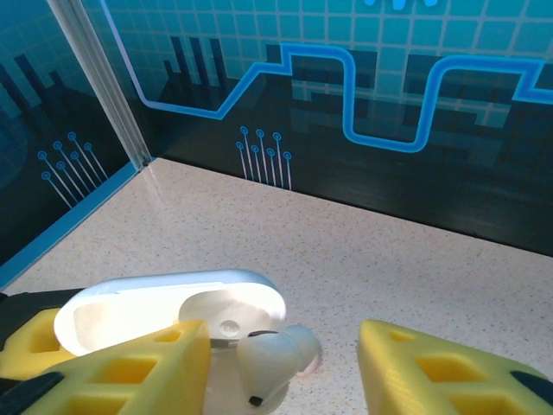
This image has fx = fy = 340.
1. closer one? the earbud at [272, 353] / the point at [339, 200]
earbud at [272, 353]
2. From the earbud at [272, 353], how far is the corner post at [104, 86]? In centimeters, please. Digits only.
81.9
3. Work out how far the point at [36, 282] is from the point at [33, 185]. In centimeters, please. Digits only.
20.3
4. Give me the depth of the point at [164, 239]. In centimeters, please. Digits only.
65.4
